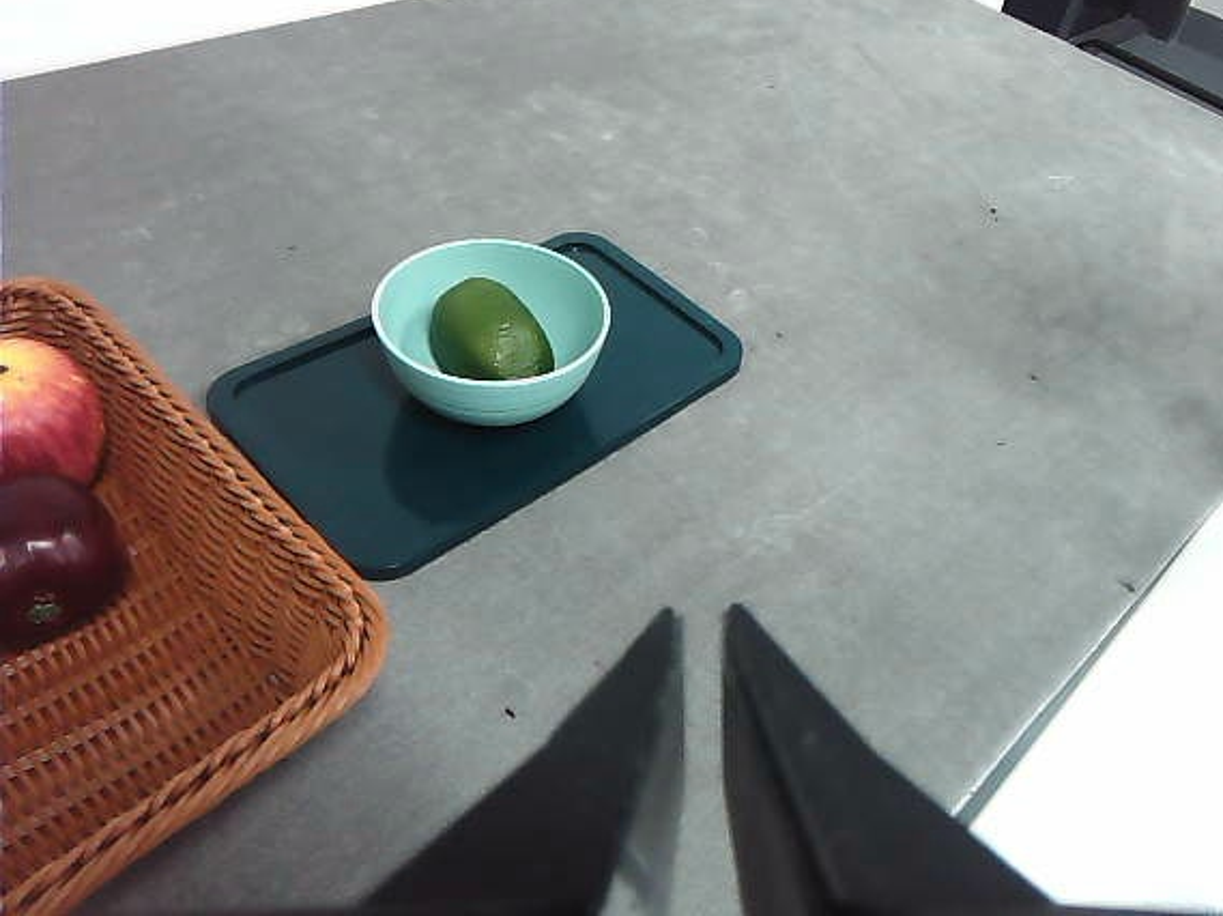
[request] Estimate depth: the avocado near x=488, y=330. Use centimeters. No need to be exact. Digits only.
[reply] 52
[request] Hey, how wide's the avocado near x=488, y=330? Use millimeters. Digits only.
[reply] 58
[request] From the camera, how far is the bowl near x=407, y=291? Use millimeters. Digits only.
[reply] 532
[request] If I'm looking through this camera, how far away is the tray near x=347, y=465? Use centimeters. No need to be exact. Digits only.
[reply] 50
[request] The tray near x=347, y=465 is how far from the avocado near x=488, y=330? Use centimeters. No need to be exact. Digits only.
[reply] 10
